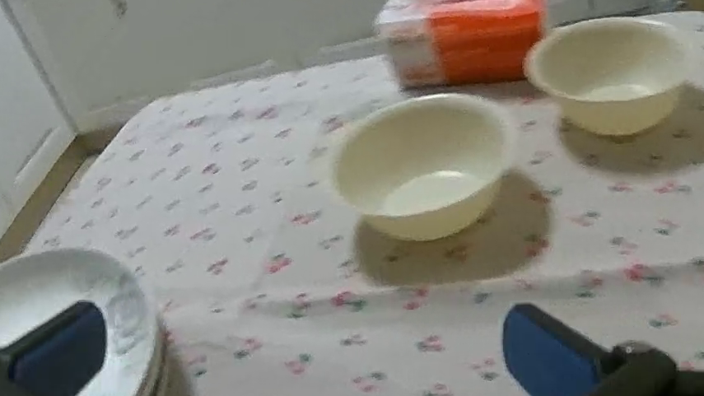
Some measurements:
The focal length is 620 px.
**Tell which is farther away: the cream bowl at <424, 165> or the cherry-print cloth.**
The cream bowl

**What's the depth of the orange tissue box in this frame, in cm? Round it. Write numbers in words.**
Thirty-nine centimetres

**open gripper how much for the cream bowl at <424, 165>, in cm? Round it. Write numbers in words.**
Ten centimetres

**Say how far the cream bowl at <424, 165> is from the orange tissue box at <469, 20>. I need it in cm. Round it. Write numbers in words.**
Eleven centimetres

